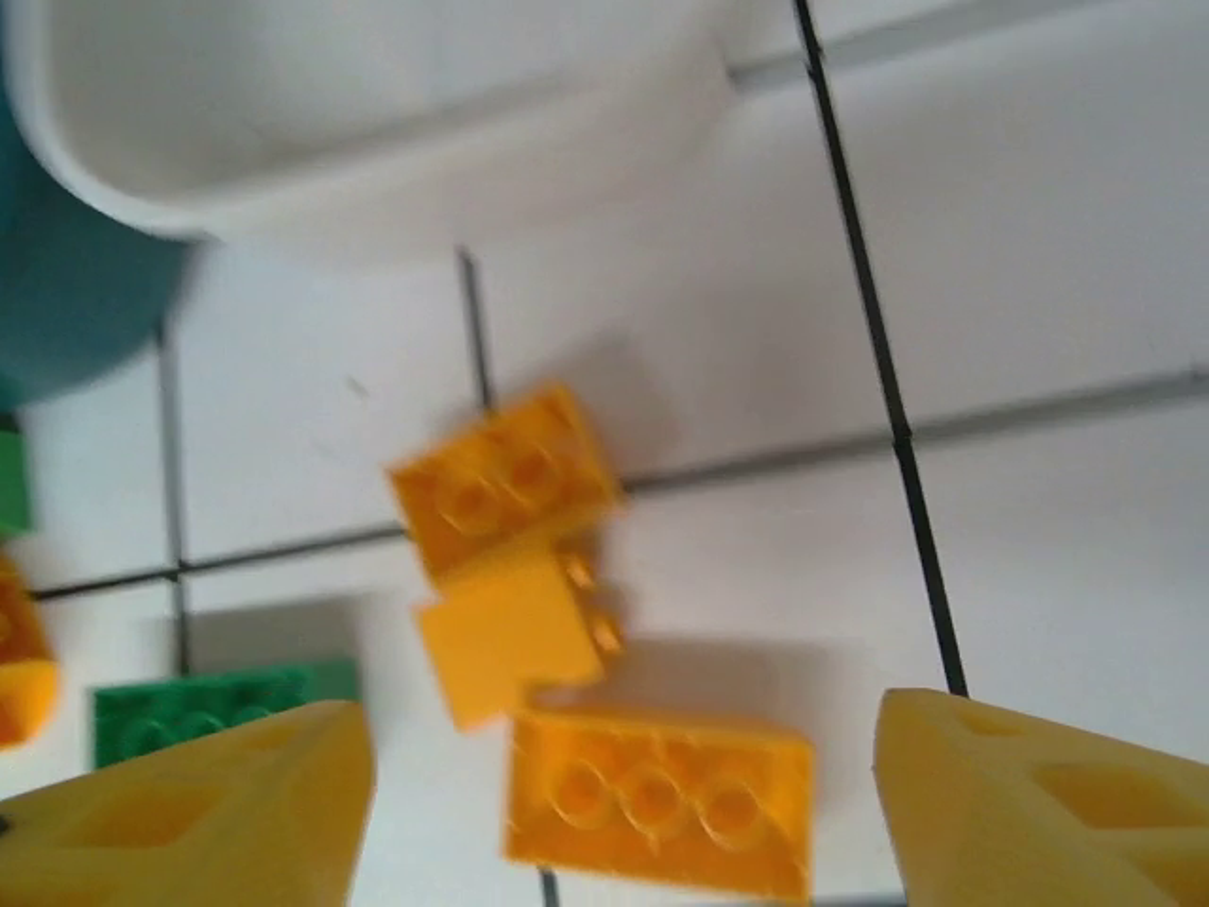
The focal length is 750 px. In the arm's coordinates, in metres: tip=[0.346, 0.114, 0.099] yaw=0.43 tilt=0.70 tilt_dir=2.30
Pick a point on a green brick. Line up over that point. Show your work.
Green brick: pixel (140, 718)
Going straight down, the gripper lands at: (705, 677)
Gap right in the picture: about -0.139 m
Gap up in the picture: about -0.010 m
Picture right, in the arm's axes = (cos(yaw), sin(yaw)) = (cos(0.43), sin(0.43)) = (0.909, 0.417)
Picture up, in the arm's axes = (-sin(yaw), cos(yaw)) = (-0.417, 0.909)
Move = gap right * picture right + gap up * picture up = -0.139 * (0.909, 0.417) + (-0.010) * (-0.417, 0.909) = (-0.122, -0.067) m
New position = tip + move = (0.346, 0.114) + (-0.122, -0.067) = (0.224, 0.047) m
Length of the move = sqrt((-0.122)^2 + (-0.067)^2) = 0.139 m
Lined up to begin with (within 0.02 m)? 0.139 >= 0.02, so no
